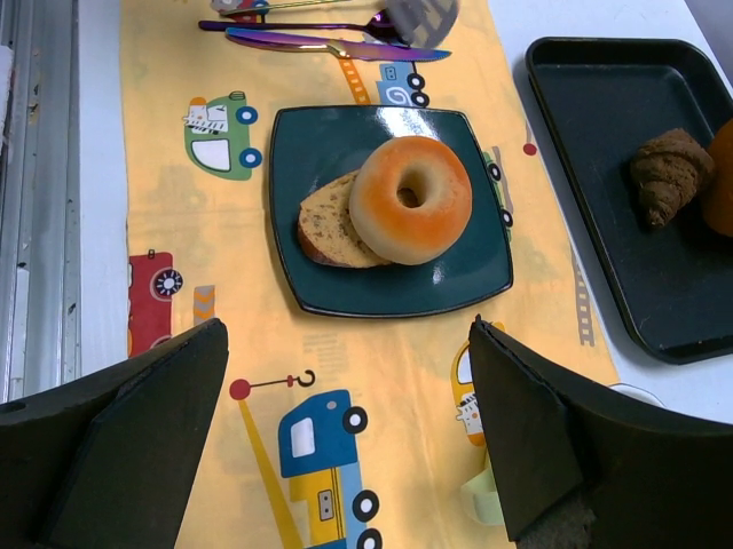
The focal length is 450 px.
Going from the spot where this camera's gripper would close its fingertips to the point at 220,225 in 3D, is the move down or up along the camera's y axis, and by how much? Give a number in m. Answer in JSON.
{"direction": "up", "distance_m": 0.058}

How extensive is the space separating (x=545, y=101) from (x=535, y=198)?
101 millimetres

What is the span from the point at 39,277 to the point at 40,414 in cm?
29.3

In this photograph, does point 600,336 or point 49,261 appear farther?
point 600,336

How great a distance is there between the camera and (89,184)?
1.075 ft

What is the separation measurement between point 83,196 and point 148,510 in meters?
0.300

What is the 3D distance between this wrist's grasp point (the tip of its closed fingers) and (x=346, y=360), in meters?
0.176

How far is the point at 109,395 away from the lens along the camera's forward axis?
0.083m

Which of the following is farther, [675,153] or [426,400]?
[675,153]

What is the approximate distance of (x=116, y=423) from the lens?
0.269ft

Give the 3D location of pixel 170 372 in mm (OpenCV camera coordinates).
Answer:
(-46, 21, 105)

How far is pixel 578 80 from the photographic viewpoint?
477 mm

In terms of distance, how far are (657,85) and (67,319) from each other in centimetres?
62.1

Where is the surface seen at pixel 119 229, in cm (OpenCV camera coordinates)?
(-17.8, -3.8, 32.1)

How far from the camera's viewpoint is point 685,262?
1.381ft

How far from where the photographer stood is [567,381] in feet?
0.306

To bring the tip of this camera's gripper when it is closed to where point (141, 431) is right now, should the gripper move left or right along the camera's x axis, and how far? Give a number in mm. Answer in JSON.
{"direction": "left", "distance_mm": 40}

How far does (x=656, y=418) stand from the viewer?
0.072 m

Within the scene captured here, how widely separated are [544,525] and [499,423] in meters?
0.031

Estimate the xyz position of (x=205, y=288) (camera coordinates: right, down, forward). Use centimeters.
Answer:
(-11.4, 0.5, 31.8)

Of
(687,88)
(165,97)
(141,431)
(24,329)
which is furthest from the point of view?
(687,88)

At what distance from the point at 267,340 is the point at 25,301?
0.164m

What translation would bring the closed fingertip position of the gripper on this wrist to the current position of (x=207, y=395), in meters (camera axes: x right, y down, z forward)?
(-0.040, 0.017, -0.018)

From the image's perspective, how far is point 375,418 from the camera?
0.312 meters

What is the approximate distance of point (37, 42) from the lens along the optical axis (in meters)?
0.367

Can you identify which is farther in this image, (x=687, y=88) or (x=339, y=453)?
(x=687, y=88)

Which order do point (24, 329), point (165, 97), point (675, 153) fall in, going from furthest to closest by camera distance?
1. point (675, 153)
2. point (165, 97)
3. point (24, 329)
